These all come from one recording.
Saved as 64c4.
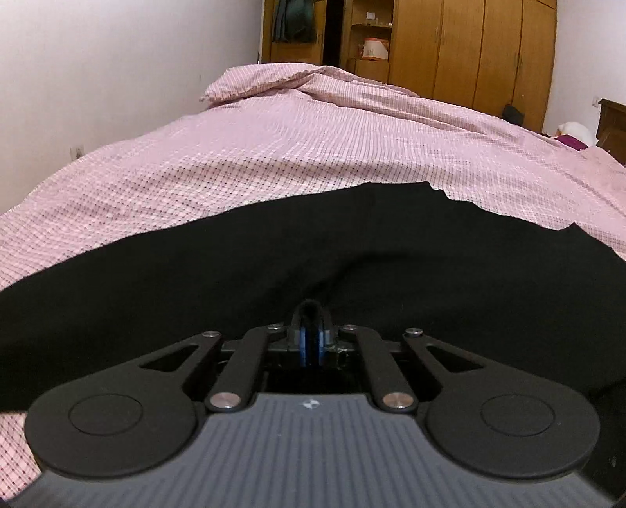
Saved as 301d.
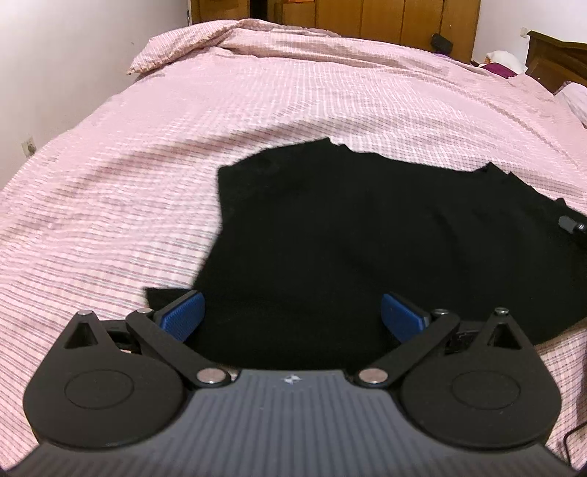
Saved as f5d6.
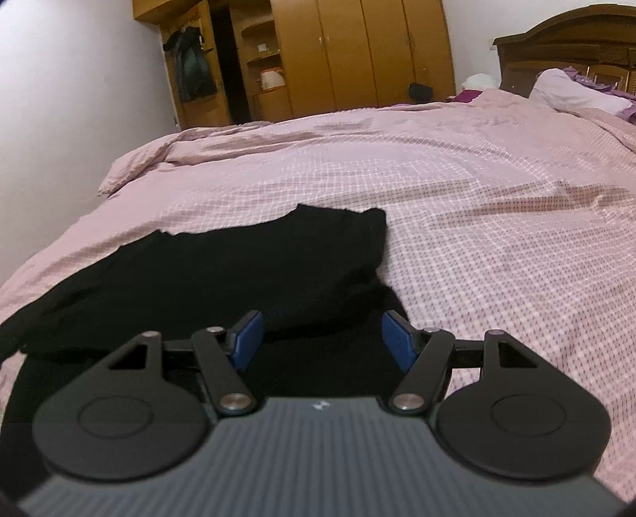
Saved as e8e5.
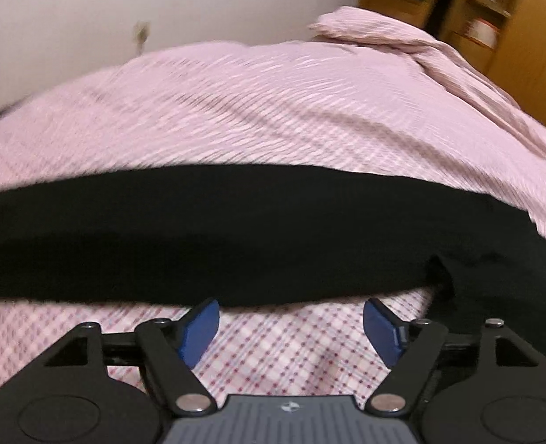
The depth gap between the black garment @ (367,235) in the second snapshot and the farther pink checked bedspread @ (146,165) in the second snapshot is 0.06 m.
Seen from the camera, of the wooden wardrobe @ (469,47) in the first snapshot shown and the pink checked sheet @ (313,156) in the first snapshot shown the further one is the wooden wardrobe.
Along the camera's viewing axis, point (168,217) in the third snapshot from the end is 0.24 m out.
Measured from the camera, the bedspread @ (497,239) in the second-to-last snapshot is 0.29 m away.
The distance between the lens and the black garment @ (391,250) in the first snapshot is 0.21 m.
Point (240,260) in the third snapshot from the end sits 0.20 m from the camera.
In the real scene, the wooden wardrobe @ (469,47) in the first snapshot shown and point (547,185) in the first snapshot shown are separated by 2.38 m, point to point.
